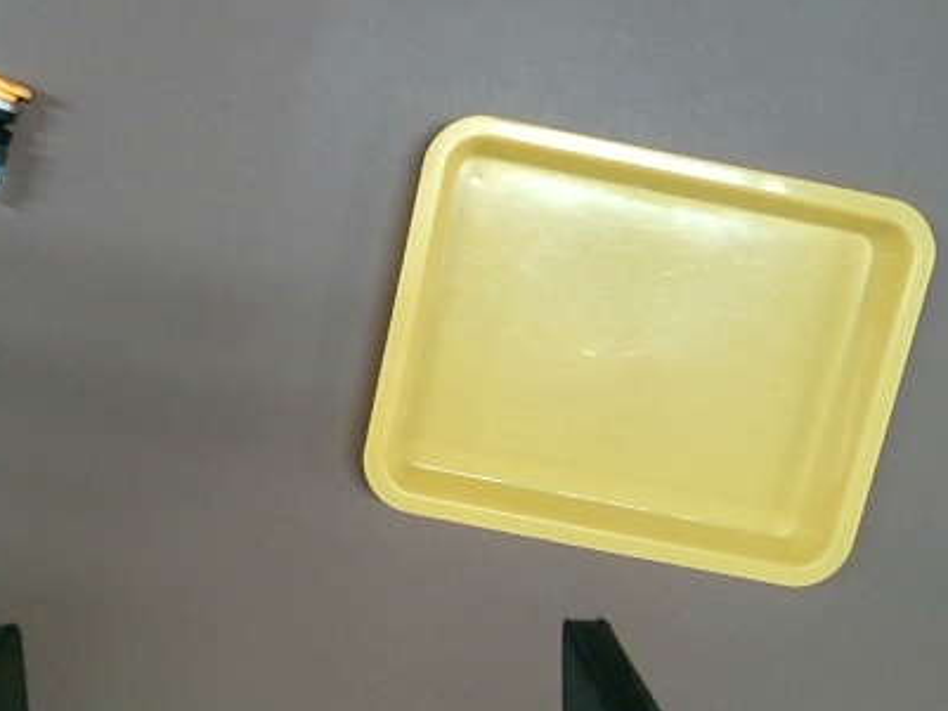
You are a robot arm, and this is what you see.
The yellow tray is how far from the camera? Reply in plain English. -> From the look of it, the yellow tray is 61.7 centimeters from the camera.
need width of the yellow tray
Reply in plain English. -> The real width of the yellow tray is roughly 33.2 centimeters.
